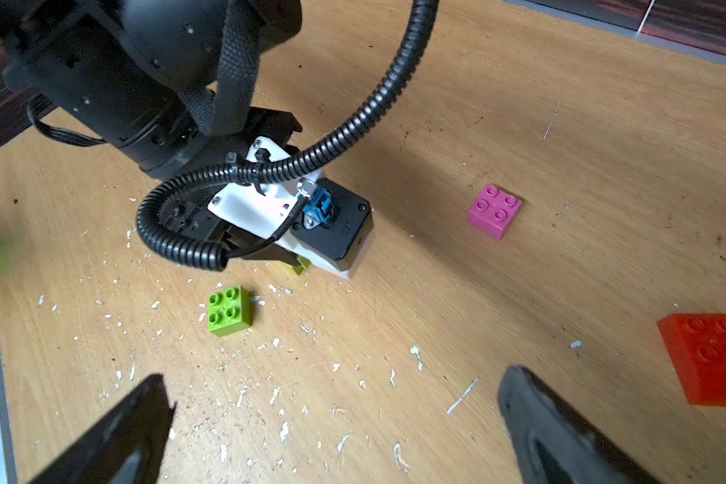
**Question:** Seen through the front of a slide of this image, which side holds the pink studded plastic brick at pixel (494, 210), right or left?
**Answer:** Right

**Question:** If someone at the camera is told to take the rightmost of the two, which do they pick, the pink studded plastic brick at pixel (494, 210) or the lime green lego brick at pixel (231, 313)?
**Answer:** The pink studded plastic brick

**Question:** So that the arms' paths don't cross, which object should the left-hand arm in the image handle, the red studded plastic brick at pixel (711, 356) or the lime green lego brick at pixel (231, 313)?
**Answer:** The lime green lego brick

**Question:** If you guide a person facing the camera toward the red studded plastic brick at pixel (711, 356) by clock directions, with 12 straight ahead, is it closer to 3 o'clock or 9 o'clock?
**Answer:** 9 o'clock

